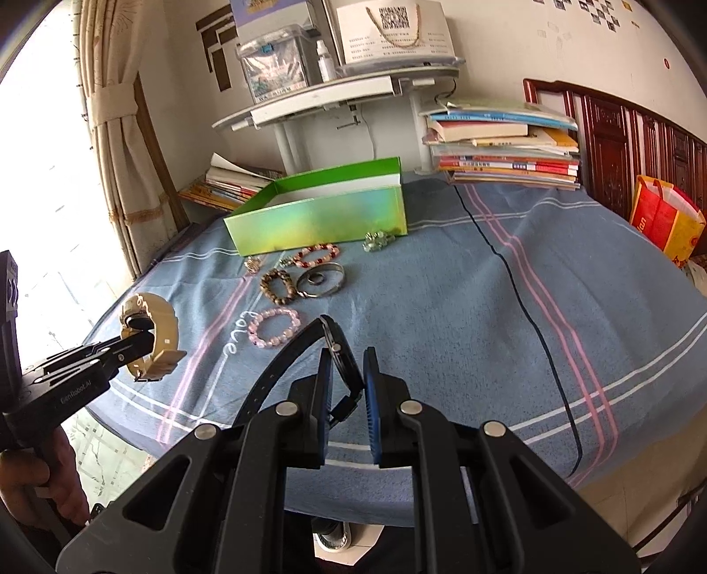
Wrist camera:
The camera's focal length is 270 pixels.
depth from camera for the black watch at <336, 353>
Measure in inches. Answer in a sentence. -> It's about 4.4 inches away.
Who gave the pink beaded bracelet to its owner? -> I can't tell from a photo who gave it.
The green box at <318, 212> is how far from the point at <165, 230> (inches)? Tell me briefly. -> Best guess: 18.6 inches.
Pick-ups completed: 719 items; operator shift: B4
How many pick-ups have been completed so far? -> 719 items
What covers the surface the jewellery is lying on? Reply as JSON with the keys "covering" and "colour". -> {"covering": "cloth", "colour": "blue"}
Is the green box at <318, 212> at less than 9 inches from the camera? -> No
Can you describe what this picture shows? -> A gripper is reaching over a cloth-covered table with jewellery and a box on it, while another gripper at the left holds a beige watch.
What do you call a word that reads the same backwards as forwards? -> A palindrome
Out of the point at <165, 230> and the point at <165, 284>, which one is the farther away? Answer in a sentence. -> The point at <165, 230> is farther.
